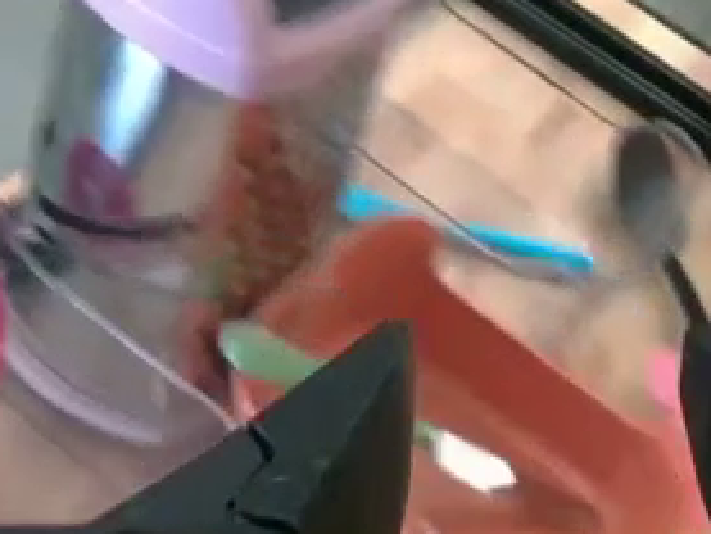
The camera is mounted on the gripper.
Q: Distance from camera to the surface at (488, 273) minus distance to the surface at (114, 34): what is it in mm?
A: 252
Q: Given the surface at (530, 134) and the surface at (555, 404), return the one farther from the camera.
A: surface at (530, 134)
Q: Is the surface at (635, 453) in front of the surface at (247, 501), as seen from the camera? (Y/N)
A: N
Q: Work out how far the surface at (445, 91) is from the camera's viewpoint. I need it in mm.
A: 610
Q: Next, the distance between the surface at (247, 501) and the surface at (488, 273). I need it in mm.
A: 451
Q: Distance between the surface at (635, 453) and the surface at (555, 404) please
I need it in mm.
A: 45
